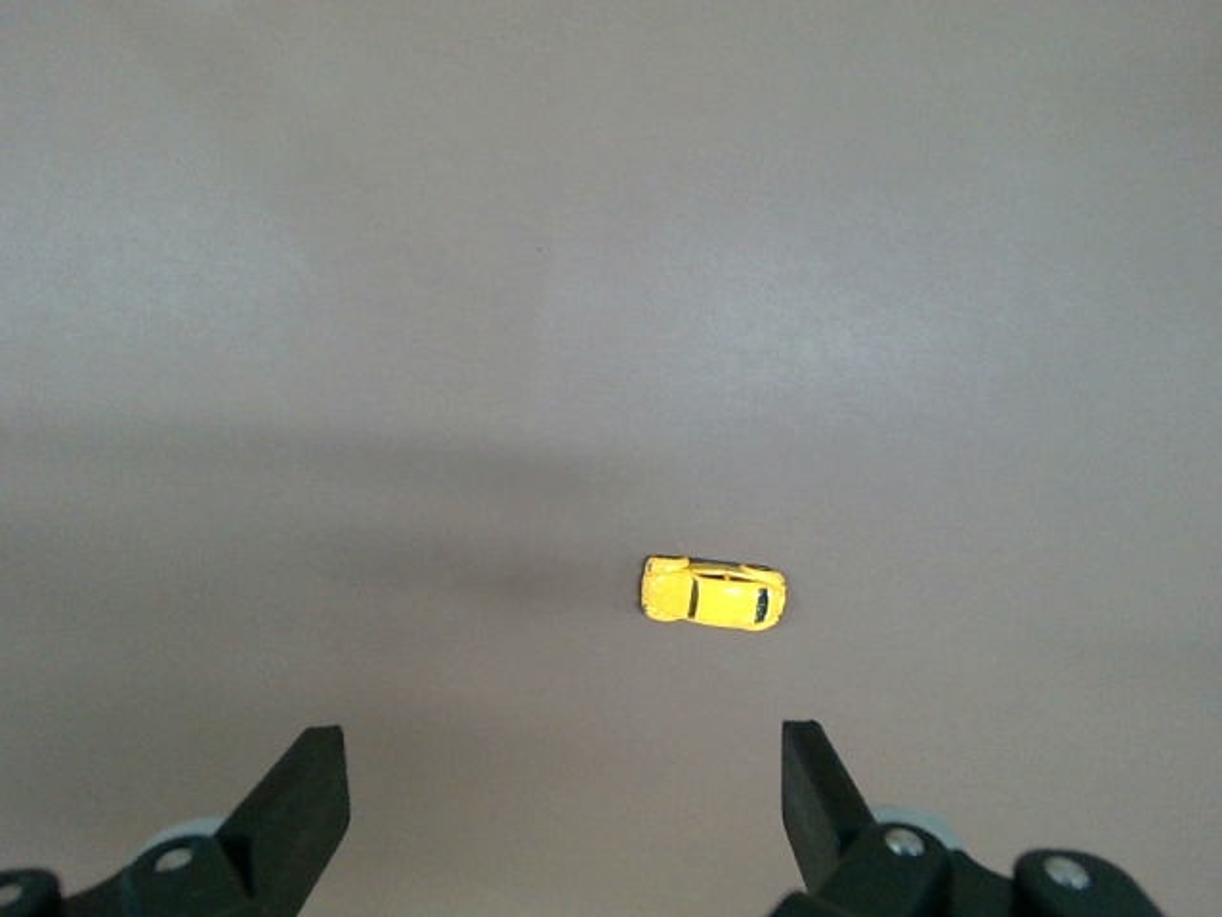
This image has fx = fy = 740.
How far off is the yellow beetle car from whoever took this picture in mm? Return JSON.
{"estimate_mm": 540}
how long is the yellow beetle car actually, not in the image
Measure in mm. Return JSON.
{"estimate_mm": 106}
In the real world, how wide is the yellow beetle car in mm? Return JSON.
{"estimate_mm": 46}
